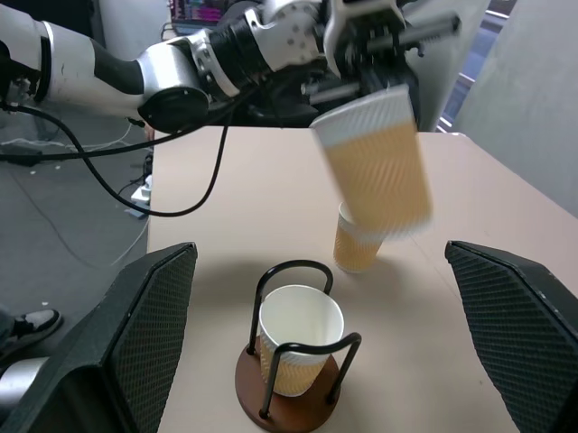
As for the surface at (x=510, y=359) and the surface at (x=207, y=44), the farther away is the surface at (x=207, y=44).
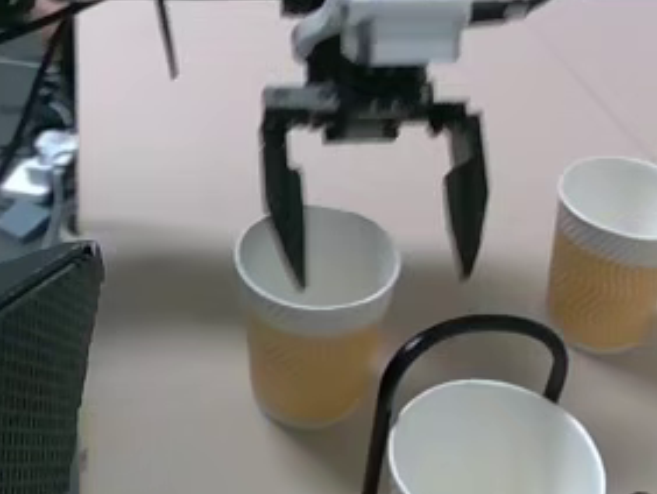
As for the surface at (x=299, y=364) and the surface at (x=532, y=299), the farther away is the surface at (x=532, y=299).
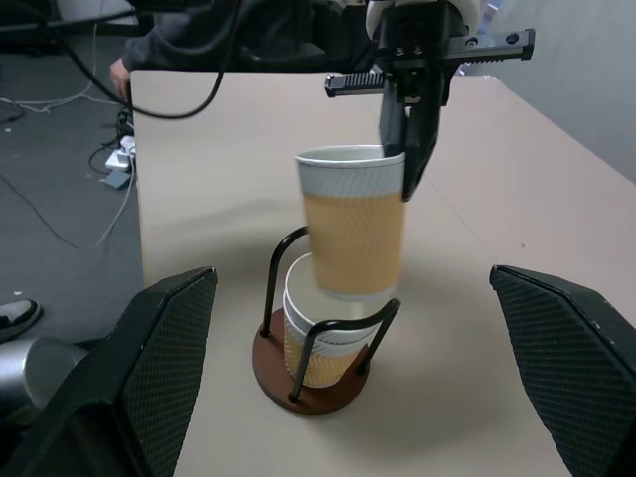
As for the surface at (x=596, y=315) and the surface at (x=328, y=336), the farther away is the surface at (x=328, y=336).
